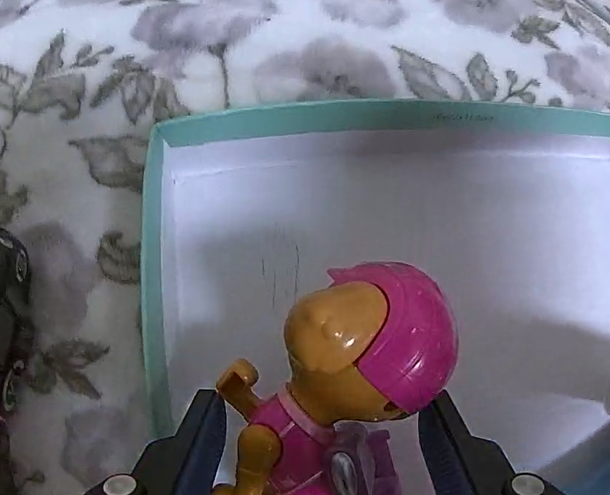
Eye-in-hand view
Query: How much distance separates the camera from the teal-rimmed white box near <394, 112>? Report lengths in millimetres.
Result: 156 millimetres
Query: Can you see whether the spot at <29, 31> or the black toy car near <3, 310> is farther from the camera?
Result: The spot at <29, 31>
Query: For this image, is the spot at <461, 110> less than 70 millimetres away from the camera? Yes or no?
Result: No
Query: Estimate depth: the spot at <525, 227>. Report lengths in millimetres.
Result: 168 millimetres
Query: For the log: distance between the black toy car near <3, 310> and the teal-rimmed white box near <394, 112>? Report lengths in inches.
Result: 6.0 inches
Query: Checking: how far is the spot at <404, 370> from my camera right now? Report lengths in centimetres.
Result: 9.3 centimetres
